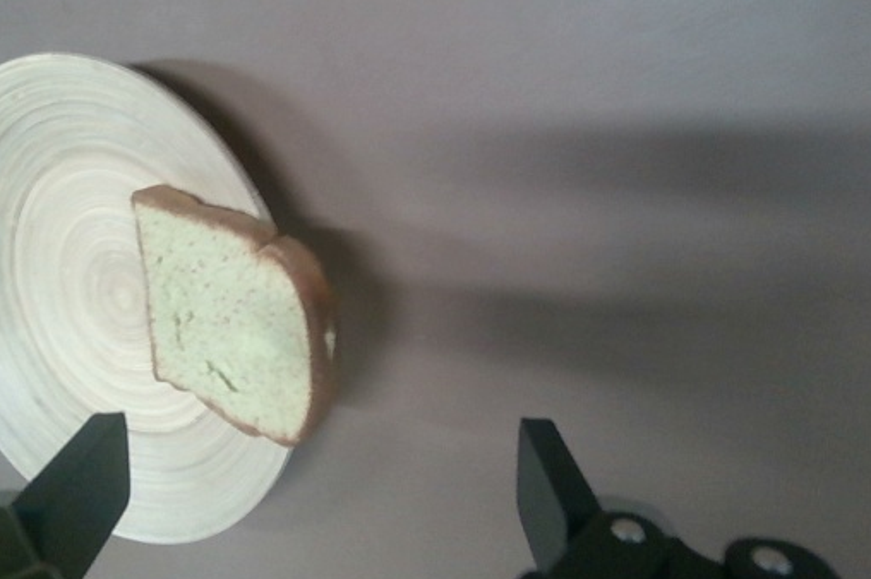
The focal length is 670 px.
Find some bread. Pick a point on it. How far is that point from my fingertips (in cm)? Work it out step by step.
Where the fingertips would meet: pixel (329, 434), depth: about 16.4 cm
Bread: pixel (240, 302), depth: about 32.2 cm
Ahead = object depth - fingertip depth = 32.2 - 16.4 = 15.8 cm
Right of the fingertips: about -5.3 cm
Down from the fingertips: about -0.7 cm
Distance = sqrt(ahead^2 + right^2 + down^2) = sqrt(15.8^2 + (-5.3)^2 + (-0.7)^2) = 16.7 cm
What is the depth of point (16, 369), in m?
0.45
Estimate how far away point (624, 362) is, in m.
0.30
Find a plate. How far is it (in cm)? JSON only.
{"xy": [43, 151], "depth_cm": 40.7}
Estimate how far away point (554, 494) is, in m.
0.12
